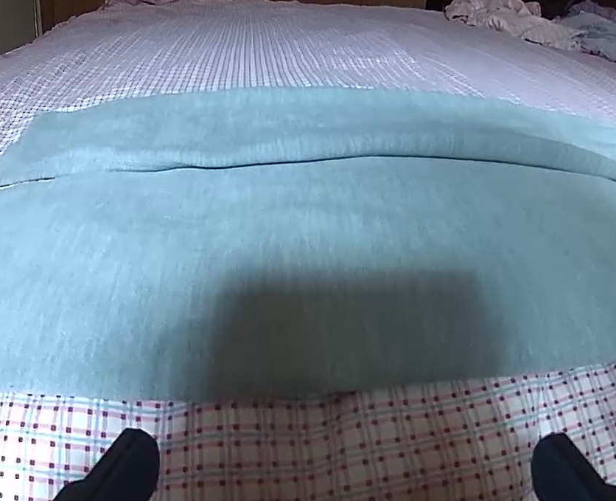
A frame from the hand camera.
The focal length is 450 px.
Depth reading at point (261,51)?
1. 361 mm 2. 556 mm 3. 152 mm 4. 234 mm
2
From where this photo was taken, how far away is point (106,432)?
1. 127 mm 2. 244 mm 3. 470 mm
1
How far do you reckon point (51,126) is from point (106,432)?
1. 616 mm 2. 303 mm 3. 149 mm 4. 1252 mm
2
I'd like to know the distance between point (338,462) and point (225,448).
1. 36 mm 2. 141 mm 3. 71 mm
1
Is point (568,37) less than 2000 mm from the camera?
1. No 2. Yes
2
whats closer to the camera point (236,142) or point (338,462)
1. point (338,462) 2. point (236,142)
1
